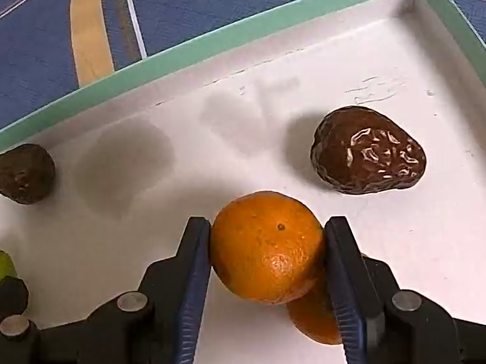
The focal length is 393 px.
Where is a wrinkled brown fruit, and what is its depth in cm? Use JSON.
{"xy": [366, 160], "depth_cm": 14.0}
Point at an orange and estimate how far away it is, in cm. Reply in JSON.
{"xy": [268, 246], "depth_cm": 10.5}
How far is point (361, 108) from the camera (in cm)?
14.7
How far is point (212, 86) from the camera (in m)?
0.198
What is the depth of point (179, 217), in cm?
17.3
